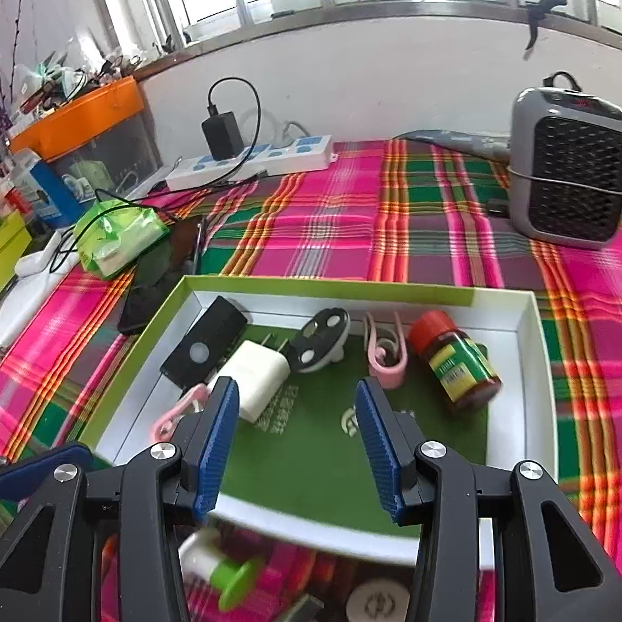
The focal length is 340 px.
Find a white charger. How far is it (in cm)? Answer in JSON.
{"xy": [256, 381], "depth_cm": 17.9}
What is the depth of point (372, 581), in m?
0.11
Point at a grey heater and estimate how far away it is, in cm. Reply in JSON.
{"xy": [569, 174], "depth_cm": 17.7}
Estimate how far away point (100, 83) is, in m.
0.41
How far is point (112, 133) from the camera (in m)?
0.48
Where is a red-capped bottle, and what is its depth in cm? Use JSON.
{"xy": [455, 366], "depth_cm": 14.6}
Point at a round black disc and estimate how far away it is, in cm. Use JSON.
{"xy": [321, 338], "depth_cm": 19.0}
